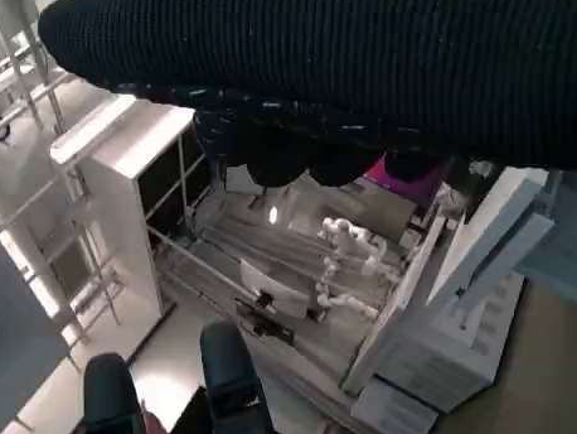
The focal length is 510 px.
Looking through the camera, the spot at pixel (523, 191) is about 47.3 inches away.
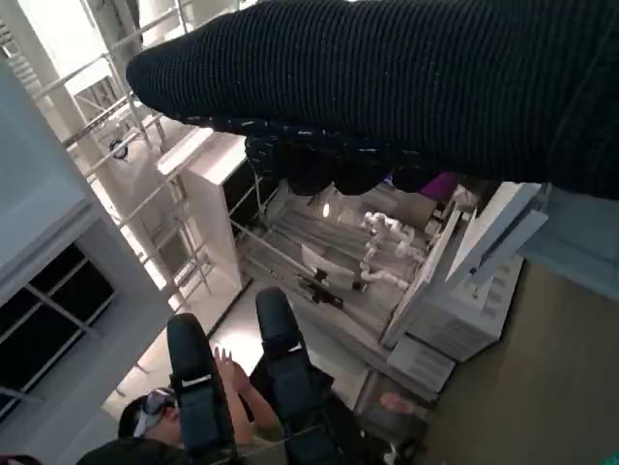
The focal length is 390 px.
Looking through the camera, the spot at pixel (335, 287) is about 158.2 inches away.
